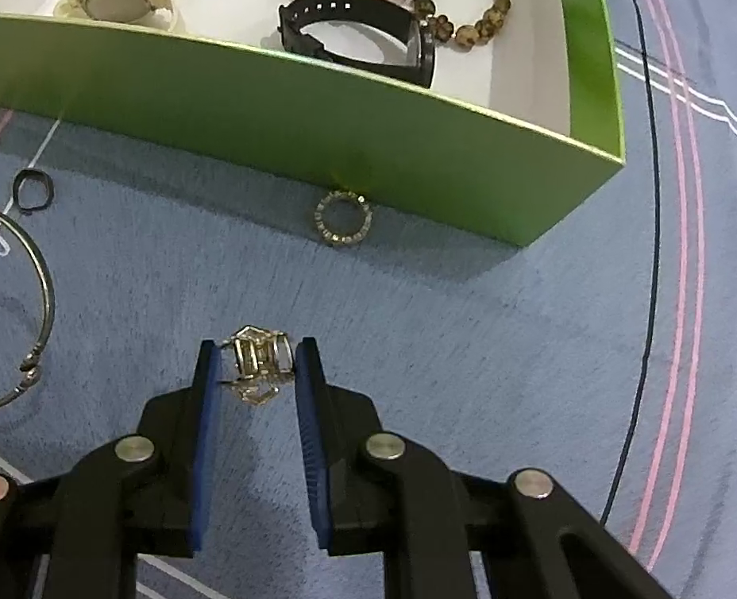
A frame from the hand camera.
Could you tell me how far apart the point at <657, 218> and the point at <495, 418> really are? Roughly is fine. 13 cm
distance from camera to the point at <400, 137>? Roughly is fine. 15 cm
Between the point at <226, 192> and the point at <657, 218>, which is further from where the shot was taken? the point at <657, 218>
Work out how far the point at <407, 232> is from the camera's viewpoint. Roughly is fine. 19 cm
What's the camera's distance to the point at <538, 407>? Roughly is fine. 19 cm
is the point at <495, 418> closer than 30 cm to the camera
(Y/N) Y
